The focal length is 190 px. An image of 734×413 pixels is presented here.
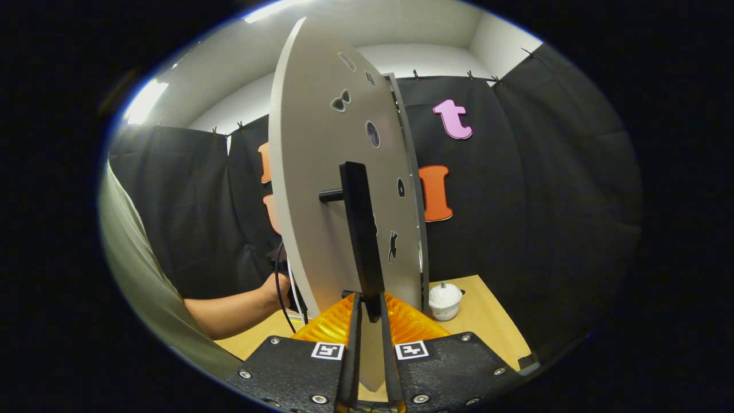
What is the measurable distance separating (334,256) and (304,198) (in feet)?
0.179

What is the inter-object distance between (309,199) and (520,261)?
3.149 feet

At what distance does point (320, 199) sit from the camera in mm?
128

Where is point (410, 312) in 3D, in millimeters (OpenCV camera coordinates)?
(27, 75, 100)

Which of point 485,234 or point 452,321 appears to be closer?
point 452,321

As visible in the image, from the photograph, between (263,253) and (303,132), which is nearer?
(303,132)

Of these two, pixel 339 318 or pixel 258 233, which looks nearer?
pixel 339 318

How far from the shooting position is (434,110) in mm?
618

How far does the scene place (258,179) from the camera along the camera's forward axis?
0.769m

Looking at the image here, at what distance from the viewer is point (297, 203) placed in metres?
0.111

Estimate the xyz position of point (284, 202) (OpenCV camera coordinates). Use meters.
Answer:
(-0.052, -0.006, 0.105)

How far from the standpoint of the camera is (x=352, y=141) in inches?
6.88

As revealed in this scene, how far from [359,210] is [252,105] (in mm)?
1351

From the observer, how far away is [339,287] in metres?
0.133

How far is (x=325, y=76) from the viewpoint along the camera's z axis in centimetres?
14.2

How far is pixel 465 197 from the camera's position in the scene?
643 mm

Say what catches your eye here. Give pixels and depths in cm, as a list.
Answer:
- cabinet door (321, 172): 13.3 cm

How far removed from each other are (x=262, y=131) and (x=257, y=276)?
2.890 ft
